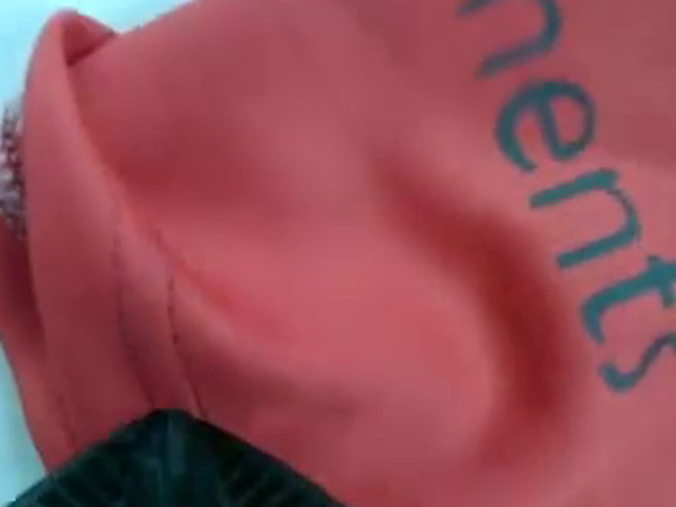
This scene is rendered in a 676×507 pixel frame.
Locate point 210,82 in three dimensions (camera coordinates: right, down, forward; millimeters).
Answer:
(-18, -24, 124)

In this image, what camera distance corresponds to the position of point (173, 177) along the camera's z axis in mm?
128

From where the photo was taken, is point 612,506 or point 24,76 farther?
point 612,506

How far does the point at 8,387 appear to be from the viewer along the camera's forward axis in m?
0.135

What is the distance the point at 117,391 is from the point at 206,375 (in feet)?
0.045

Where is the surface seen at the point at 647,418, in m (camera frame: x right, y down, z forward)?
(0.049, 0.027, 0.146)

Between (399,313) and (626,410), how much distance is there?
0.132ft

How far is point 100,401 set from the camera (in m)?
0.127

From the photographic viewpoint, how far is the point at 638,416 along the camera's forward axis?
146 millimetres

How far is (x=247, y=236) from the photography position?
132mm

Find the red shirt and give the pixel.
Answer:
(428, 335)

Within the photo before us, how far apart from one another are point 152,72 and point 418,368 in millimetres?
59

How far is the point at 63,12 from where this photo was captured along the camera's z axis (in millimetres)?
122

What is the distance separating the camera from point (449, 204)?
0.446 ft

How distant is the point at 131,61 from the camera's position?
123 mm

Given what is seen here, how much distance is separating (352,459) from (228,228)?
1.61 inches

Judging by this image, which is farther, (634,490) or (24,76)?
(634,490)
